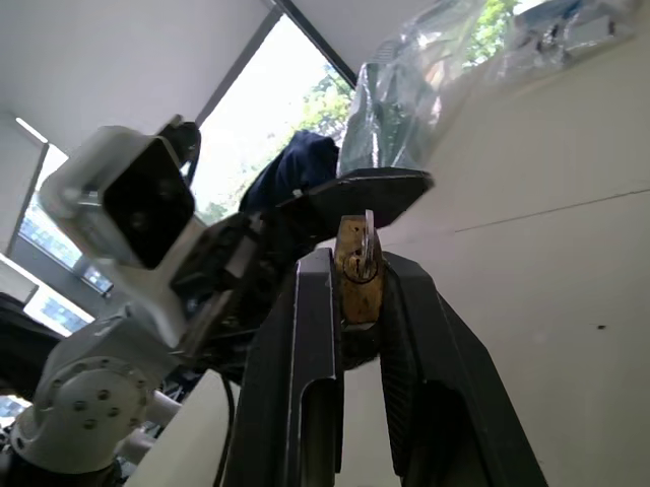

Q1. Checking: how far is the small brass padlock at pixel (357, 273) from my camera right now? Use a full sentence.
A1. The photo places the small brass padlock at pixel (357, 273) at a depth of 85 millimeters.

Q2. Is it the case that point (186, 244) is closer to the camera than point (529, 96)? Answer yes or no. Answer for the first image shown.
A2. yes

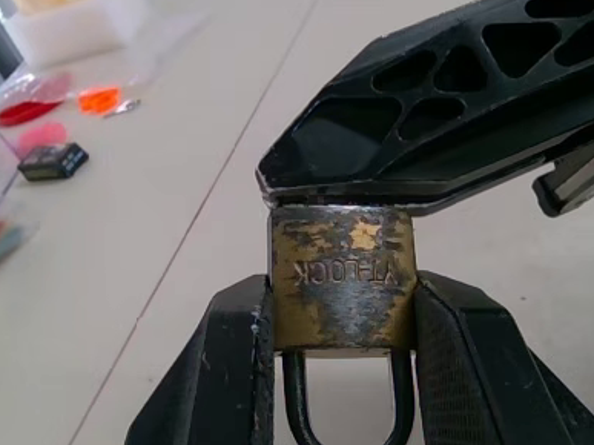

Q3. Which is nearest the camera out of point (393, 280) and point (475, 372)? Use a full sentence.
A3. Of point (393, 280) and point (475, 372), the lower depth value goes to point (475, 372).

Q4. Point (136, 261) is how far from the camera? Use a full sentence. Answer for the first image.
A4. From the lens, point (136, 261) is about 147 millimeters away.

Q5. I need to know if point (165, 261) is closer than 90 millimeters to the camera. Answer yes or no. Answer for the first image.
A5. no

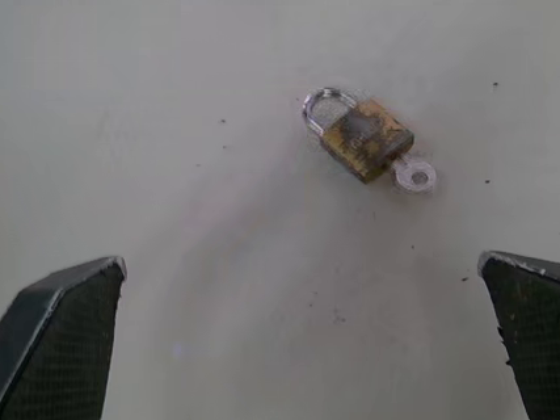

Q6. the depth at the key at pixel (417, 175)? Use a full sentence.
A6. The key at pixel (417, 175) is at a depth of 169 millimeters.

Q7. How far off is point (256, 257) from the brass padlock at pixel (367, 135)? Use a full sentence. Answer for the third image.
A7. The direct distance between the brass padlock at pixel (367, 135) and point (256, 257) works out to 53 millimeters.

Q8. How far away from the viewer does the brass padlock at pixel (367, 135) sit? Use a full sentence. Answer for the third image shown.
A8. The distance from the camera to the brass padlock at pixel (367, 135) is 169 millimeters.

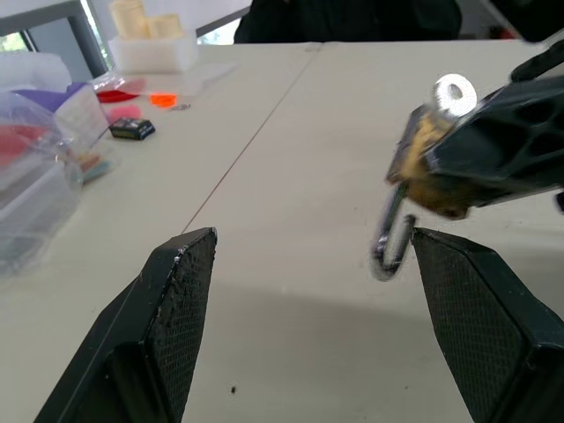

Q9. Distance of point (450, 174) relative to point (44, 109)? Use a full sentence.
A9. The distance of point (44, 109) from point (450, 174) is about 366 millimeters.

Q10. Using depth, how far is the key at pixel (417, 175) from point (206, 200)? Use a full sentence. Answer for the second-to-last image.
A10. Point (206, 200) lies at a distance from the key at pixel (417, 175) of about 72 millimeters.

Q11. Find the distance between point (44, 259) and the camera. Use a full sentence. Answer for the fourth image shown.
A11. In camera coordinates, point (44, 259) has a depth of 263 millimeters.

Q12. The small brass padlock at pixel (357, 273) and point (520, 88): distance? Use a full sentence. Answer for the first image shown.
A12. A string stretched from the small brass padlock at pixel (357, 273) to point (520, 88) would measure 409 millimeters.

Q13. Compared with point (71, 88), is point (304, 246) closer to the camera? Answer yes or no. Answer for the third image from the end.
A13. yes

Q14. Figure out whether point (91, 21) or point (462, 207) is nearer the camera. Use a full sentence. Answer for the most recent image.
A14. Of point (91, 21) and point (462, 207), the one nearer the lens is point (462, 207).

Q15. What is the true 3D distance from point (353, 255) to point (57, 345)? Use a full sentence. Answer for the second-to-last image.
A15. Point (353, 255) and point (57, 345) sit about 107 millimeters from each other.

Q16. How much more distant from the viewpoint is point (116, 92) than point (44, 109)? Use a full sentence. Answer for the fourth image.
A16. Subtracting the depth of point (44, 109) from that of point (116, 92) gives 215 millimeters.

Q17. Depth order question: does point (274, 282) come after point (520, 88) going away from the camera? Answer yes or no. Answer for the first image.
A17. no

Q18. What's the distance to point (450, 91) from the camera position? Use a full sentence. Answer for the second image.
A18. Point (450, 91) has a depth from the camera of 96 millimeters.

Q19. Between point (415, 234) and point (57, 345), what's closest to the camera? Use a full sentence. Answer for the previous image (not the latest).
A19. Looking at point (415, 234) and point (57, 345), what sits nearer the lens is point (57, 345).

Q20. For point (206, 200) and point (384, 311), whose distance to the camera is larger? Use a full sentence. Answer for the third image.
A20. Comparing how far point (206, 200) and point (384, 311) are from the camera, the farther is point (206, 200).

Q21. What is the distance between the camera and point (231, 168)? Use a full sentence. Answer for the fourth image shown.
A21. From the lens, point (231, 168) is about 341 millimeters away.

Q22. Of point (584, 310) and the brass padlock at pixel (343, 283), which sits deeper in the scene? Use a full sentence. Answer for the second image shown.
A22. Of point (584, 310) and the brass padlock at pixel (343, 283), the camera is farther from point (584, 310).

